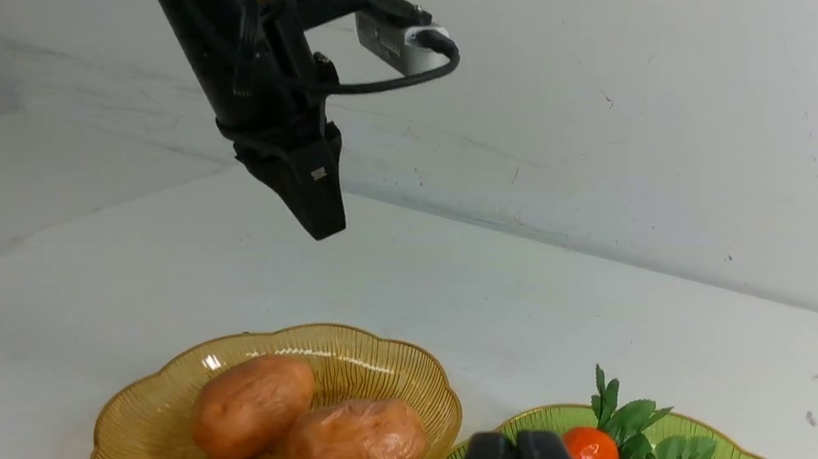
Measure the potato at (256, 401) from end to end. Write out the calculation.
Physical size ≈ 7.3 cm
Opposite edges: (195, 443), (310, 366)
Apparent size = √((310 − 195)² + (443 − 366)²) = 138 px
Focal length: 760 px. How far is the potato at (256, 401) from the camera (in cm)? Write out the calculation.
Depth = focal length × physical size ÷ apparent size = 760 × 7.3 ÷ 138 = 40.2 cm
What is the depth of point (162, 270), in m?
0.633
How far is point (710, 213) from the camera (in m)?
0.660
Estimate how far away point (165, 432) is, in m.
0.421
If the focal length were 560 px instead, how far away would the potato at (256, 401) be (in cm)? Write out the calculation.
Depth = focal length × physical size ÷ apparent size = 560 × 7.3 ÷ 138 = 29.6 cm
